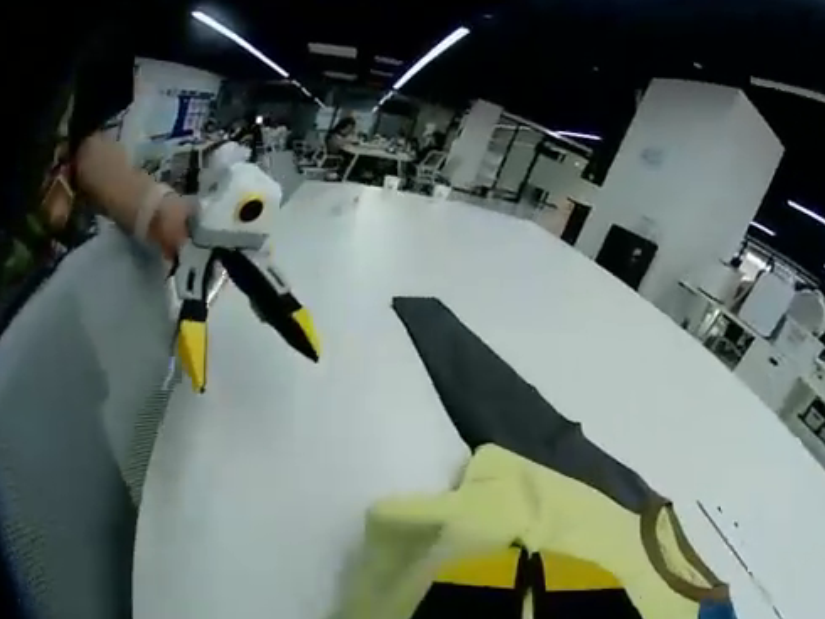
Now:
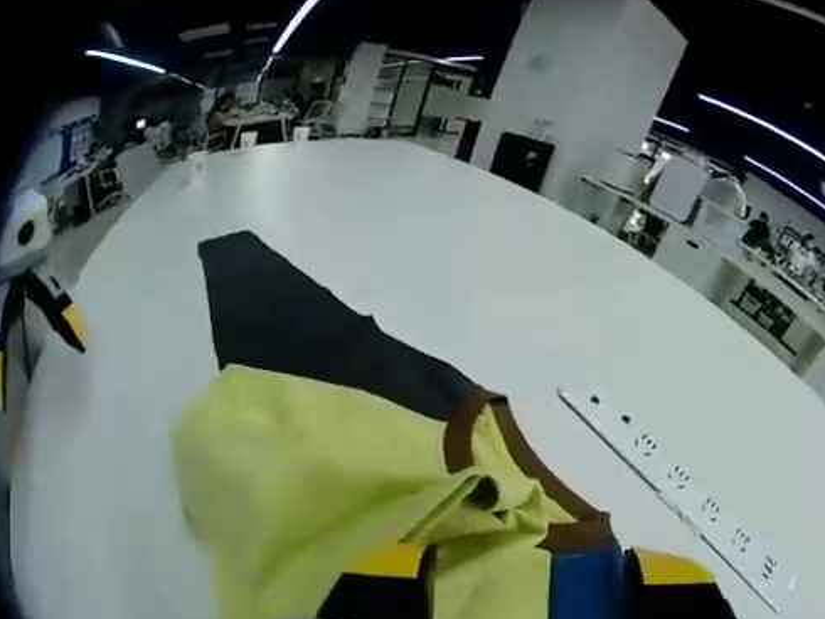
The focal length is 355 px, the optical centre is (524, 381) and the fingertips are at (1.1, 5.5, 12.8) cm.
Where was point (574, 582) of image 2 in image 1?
out of view
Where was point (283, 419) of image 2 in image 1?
[538, 499]
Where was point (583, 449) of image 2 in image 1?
[712, 543]
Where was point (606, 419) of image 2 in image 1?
[724, 523]
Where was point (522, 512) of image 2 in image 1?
[685, 579]
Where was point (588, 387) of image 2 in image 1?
[714, 499]
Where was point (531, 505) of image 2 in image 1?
[689, 575]
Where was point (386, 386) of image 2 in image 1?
[600, 483]
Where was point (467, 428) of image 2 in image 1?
[653, 522]
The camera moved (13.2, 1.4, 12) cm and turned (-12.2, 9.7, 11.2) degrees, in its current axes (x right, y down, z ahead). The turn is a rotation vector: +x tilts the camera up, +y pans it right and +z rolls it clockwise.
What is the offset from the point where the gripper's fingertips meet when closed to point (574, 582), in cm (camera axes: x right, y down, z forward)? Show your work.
Same point in image 1: out of view, so can't triangulate
Estimated depth ≈ 18.5 cm
Right of the camera ≈ 3.0 cm
Down from the camera ≈ 12.0 cm
From the fingertips = (right, down, depth) - fingertips = (3.0, 12.0, 18.5) - (1.1, 5.5, 12.8) = (1.9, 6.5, 5.7) cm
Between the fingers? no
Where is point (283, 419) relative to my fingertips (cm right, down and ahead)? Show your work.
Same point in image 1: (538, 499)
Lens distortion: too large to triangulate
Estimated depth ≈ 19.3 cm
Right of the camera ≈ -15.8 cm
Down from the camera ≈ 2.5 cm
From the fingertips = (right, down, depth) - fingertips = (-15.8, 2.5, 19.3) - (1.1, 5.5, 12.8) = (-16.9, -3.0, 6.5) cm
Between the fingers? no
